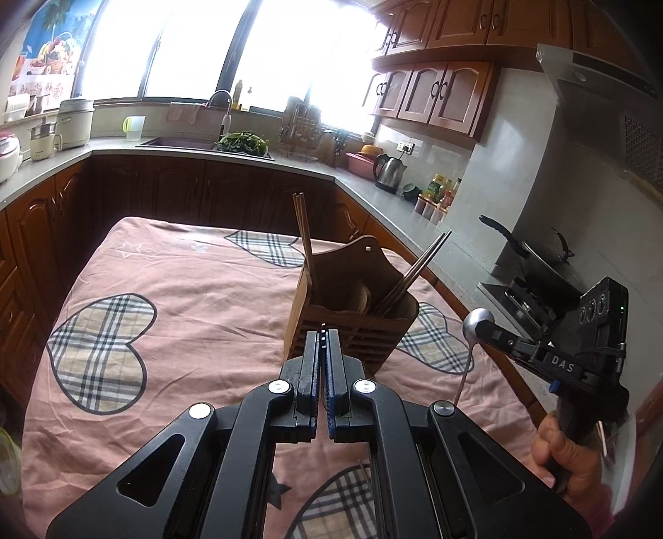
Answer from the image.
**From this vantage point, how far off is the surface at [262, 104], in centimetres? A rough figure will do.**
163 cm.

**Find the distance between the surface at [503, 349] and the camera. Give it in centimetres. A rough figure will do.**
18 cm.

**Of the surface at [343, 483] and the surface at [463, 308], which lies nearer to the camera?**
The surface at [343, 483].

